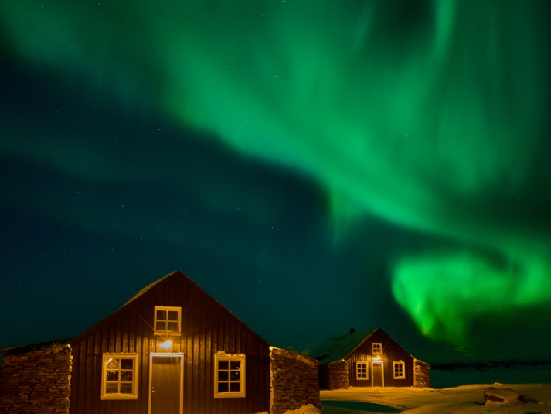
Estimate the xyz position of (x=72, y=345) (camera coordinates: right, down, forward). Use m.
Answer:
(-7.66, 5.26, 23.17)

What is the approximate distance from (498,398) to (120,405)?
16397 millimetres

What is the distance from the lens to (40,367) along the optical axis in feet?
73.4

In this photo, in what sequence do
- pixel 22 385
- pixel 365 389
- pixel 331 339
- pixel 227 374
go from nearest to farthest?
pixel 22 385
pixel 227 374
pixel 365 389
pixel 331 339

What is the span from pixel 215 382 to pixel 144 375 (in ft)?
9.87

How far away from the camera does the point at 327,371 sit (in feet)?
162

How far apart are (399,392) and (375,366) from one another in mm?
5420

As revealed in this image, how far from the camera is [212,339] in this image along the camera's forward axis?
2595cm

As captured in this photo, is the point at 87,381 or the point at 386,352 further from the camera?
the point at 386,352

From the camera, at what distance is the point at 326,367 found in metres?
49.4

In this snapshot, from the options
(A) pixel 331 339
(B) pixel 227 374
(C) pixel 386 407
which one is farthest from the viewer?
(A) pixel 331 339

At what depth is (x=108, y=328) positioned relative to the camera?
79.4 ft

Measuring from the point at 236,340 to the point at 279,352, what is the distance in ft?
6.72

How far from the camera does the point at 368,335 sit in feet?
166

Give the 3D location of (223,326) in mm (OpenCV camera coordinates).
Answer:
(-2244, 5295, 26326)

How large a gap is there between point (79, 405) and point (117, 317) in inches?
137

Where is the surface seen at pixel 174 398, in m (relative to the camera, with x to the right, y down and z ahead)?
(-4.09, 7.81, 24.63)

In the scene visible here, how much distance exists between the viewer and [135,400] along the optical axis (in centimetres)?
2399

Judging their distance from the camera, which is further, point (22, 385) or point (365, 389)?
point (365, 389)

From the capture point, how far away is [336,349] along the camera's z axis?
53.5 meters

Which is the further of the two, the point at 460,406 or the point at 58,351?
the point at 460,406

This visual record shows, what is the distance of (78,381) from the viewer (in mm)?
22986

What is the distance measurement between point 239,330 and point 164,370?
3694mm
